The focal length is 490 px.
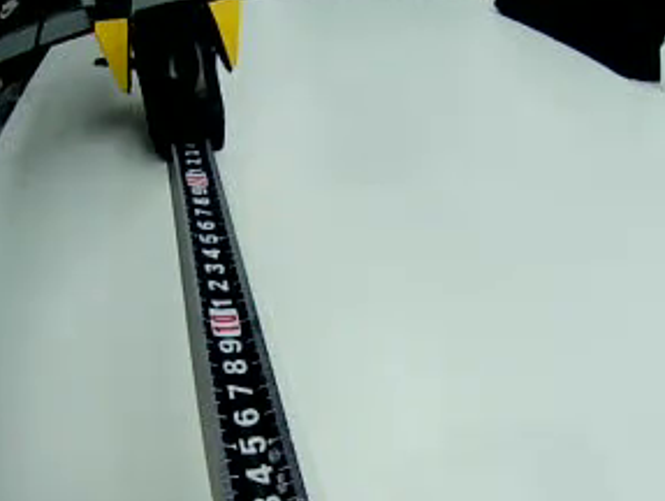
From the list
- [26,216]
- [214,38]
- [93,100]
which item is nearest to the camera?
[26,216]

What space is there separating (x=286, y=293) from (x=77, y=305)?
0.301ft

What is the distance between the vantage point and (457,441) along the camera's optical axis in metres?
0.152

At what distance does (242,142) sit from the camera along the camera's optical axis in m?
0.291

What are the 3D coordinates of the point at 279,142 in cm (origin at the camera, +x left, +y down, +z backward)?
(3.0, -6.5, -29.0)

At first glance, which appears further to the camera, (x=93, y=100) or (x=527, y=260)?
(x=93, y=100)

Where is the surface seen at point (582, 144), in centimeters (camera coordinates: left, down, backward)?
(-17.7, -8.2, -31.4)

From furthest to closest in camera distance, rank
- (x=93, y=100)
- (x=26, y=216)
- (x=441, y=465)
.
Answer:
(x=93, y=100)
(x=26, y=216)
(x=441, y=465)

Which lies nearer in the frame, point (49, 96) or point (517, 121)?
point (517, 121)

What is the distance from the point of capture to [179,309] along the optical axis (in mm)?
191

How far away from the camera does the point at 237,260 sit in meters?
0.199

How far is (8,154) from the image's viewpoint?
30.7 centimetres

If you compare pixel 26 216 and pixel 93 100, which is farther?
pixel 93 100

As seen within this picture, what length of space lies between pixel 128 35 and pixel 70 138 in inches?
3.90

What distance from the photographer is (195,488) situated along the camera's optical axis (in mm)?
136

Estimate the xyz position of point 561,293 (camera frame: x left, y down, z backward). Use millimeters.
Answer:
(-103, 15, -205)

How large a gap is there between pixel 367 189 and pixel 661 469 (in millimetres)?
189

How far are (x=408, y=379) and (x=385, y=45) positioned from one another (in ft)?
1.182

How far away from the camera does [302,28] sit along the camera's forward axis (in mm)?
472

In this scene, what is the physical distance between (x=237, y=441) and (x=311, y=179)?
15.7cm

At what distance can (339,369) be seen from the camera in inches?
6.76

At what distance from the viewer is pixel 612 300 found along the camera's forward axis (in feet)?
0.668

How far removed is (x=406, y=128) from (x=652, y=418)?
0.715 feet
